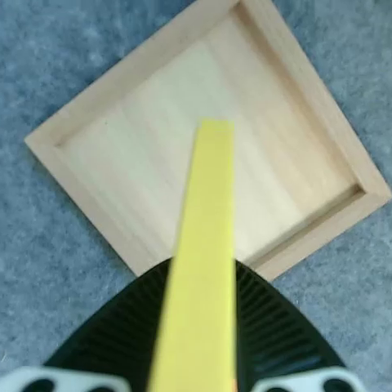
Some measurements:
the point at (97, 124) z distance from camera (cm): 17
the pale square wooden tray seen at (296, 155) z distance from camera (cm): 17
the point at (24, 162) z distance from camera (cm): 18
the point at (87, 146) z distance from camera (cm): 17
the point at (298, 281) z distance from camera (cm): 19
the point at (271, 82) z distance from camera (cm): 16
